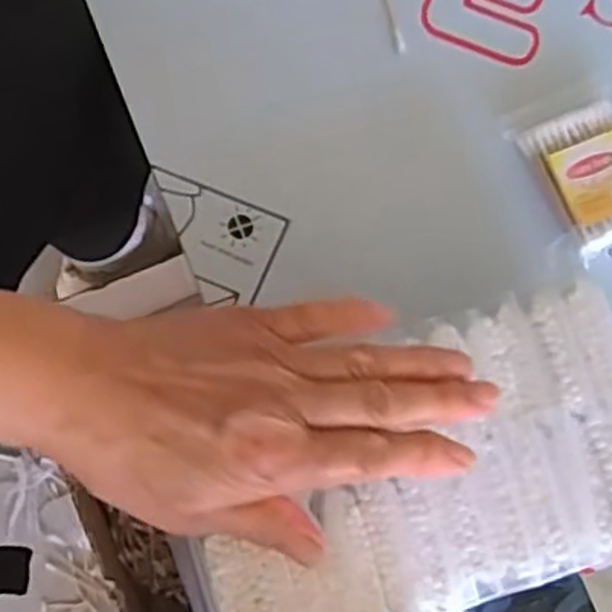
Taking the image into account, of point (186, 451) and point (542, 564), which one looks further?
point (542, 564)

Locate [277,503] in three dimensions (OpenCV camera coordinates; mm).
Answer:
(-11, 76, 330)

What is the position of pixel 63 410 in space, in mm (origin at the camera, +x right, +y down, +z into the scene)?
(-86, 37, 304)

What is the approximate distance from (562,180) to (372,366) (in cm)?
19.3

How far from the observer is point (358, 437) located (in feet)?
1.09

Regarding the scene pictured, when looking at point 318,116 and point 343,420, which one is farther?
point 318,116

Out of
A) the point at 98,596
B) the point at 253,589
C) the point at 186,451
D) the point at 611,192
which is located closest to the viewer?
the point at 186,451

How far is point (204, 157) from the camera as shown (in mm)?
521

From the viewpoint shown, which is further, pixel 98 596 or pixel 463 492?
pixel 98 596

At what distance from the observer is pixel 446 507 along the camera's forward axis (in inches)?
14.70

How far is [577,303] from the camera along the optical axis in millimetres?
395

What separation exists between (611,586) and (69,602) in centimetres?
57.3

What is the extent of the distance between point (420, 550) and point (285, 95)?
0.28m

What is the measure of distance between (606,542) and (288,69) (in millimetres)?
314

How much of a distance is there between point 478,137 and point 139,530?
513 mm

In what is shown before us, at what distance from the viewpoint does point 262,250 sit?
475 millimetres

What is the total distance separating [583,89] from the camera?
0.49 meters

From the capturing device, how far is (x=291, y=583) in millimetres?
364

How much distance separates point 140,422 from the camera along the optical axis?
31.0cm

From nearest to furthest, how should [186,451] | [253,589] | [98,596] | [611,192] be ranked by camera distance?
[186,451]
[253,589]
[611,192]
[98,596]

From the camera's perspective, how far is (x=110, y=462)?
1.013 ft

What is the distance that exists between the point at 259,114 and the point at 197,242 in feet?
0.32

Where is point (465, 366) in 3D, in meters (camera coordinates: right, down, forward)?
(0.064, 0.024, 0.352)
